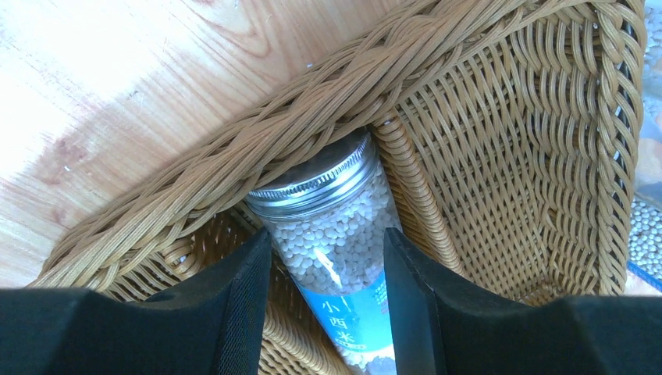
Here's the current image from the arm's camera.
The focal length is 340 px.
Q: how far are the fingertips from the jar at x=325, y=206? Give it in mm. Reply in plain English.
That's about 29 mm.
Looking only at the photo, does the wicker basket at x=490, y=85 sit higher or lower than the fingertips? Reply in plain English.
In the photo, the wicker basket at x=490, y=85 appears higher than the fingertips.
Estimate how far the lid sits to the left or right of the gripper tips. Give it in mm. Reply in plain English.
6 mm left, roughly.
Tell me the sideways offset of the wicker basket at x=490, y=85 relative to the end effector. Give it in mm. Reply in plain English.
From here, 82 mm right.
